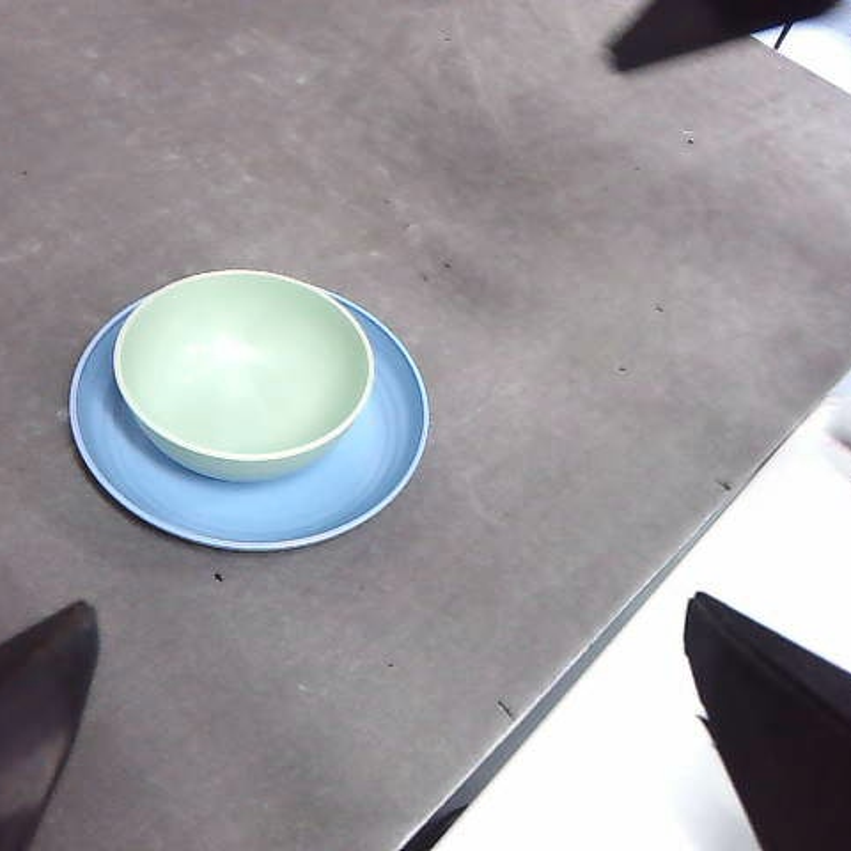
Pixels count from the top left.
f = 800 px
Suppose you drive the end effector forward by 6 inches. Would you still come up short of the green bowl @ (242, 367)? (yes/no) yes
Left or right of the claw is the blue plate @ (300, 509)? Relative to the gripper, the blue plate is on the left.
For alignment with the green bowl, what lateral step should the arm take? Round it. For the fingers to line up with the green bowl, the hand should shift 4 inches to the left.
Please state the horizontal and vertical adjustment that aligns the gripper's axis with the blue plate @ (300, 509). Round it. To line the gripper up with the blue plate @ (300, 509) in its own frame, it should move 2 inches to the left and 5 inches down.
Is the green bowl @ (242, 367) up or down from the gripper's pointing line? In gripper coordinates, pointing straight at the green bowl @ (242, 367) requires the gripper to move down.
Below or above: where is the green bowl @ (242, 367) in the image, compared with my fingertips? In the image, the green bowl @ (242, 367) is above the fingertips.
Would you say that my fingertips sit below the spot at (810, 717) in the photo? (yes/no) No.
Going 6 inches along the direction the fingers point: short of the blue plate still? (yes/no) yes
